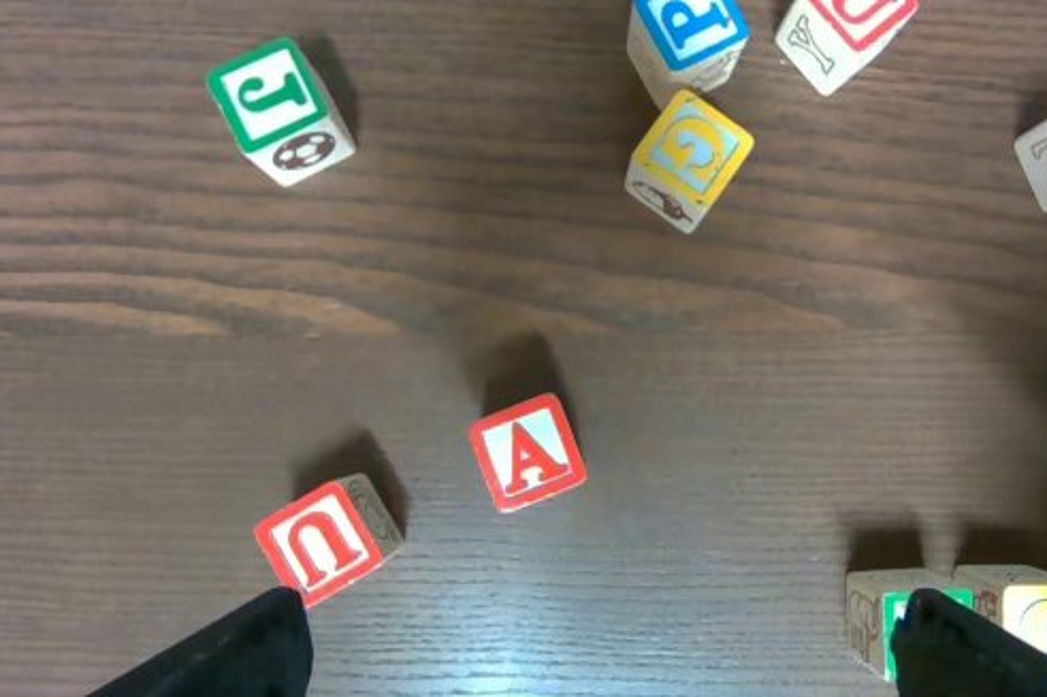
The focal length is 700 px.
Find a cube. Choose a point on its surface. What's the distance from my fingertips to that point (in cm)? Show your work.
Where the fingertips would meet: at (591, 629), depth: about 9.5 cm
Cube: at (529, 452), depth: about 21.6 cm
Forward = object depth - fingertip depth = 21.6 - 9.5 = 12.1 cm
Right of the fingertips: about -2.0 cm
Down from the fingertips: about -1.3 cm
Total distance = sqrt(forward^2 + right^2 + down^2) = sqrt(12.1^2 + (-2.0)^2 + (-1.3)^2) = 12.3 cm
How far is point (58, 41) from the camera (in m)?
0.246
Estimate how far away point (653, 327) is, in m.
0.251
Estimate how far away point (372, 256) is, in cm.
24.7
